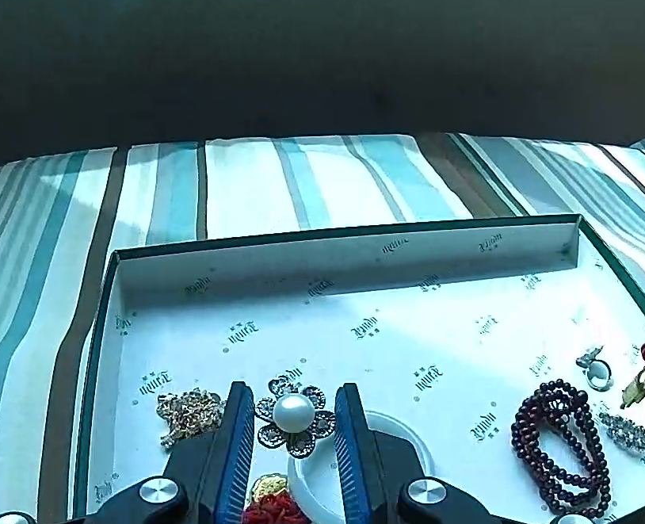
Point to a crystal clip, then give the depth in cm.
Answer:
(630, 437), 22.2 cm

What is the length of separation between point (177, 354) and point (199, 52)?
0.51 m

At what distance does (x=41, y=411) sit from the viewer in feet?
0.75

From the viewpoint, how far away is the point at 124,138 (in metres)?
0.68

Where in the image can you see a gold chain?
[188,414]

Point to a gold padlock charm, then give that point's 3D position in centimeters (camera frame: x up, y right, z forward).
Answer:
(640, 388), at (-4.1, 10.8, 13.4)

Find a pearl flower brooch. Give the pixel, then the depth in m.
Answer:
(295, 418), 0.115 m

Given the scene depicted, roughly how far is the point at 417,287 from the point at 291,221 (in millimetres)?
109

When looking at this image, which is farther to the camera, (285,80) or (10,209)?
(285,80)

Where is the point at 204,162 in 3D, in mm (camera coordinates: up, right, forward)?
(96, -112, 449)

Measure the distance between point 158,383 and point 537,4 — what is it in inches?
30.33

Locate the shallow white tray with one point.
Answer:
(343,259)

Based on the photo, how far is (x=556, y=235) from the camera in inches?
13.19

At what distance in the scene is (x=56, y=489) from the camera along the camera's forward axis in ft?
0.65

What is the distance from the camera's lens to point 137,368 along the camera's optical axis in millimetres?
256

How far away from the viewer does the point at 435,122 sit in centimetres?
77.1

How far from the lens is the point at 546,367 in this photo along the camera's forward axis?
0.27m

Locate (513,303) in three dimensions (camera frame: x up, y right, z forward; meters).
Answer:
(-0.027, 0.128, 0.308)

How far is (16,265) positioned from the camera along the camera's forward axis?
0.34 meters

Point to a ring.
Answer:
(597, 368)

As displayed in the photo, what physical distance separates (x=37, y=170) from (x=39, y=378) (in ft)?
0.97

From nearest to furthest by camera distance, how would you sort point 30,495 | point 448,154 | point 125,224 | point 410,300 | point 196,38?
point 30,495
point 410,300
point 125,224
point 448,154
point 196,38

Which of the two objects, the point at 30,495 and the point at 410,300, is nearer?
the point at 30,495
